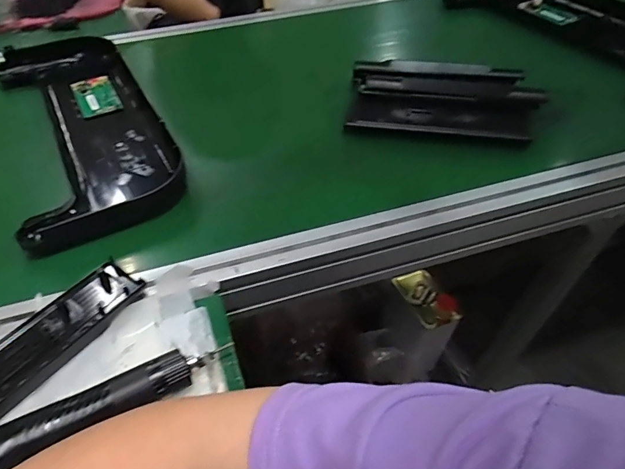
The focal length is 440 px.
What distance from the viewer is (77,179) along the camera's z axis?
0.54 meters

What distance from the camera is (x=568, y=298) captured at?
128.9 centimetres

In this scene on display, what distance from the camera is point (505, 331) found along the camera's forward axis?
1.44 metres

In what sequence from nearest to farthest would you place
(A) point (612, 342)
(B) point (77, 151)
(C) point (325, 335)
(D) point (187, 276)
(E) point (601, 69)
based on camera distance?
(D) point (187, 276) → (B) point (77, 151) → (E) point (601, 69) → (C) point (325, 335) → (A) point (612, 342)

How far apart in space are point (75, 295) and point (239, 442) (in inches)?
11.11

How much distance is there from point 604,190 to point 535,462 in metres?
0.52

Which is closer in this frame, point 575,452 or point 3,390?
point 575,452

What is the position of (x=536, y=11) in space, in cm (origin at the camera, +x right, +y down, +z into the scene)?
(44.2, -44.5, 92.6)

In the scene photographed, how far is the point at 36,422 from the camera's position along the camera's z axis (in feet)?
1.04

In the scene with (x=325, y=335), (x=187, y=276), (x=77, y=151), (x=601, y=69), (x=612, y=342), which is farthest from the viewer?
(x=612, y=342)

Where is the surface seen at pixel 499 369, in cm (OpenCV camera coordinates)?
(60.2, 44.0, 150.2)

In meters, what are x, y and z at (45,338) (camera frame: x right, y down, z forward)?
(-0.254, 0.099, 0.397)

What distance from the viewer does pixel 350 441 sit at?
218 millimetres

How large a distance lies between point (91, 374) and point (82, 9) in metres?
0.92

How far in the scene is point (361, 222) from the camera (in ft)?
1.75

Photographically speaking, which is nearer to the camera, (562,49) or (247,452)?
(247,452)

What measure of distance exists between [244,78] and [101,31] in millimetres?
328

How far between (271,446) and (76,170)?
48.0 centimetres

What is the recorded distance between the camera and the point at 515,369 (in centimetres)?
148.5

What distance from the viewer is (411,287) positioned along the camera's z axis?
114.9cm

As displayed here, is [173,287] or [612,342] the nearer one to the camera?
[173,287]

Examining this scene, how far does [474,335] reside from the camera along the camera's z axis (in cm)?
148.7

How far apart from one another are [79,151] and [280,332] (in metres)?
0.63
